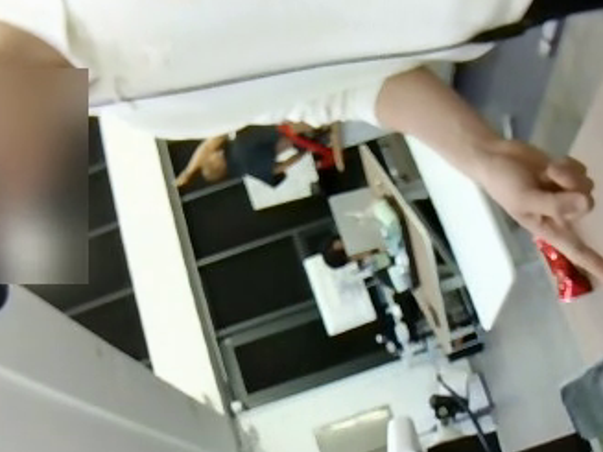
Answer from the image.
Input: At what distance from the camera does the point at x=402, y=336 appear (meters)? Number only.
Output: 5.18
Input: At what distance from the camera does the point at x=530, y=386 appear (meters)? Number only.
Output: 4.09
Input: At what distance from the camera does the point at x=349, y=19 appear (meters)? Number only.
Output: 0.65
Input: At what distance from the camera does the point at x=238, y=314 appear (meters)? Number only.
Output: 5.56
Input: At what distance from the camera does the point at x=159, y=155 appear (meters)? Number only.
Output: 5.56
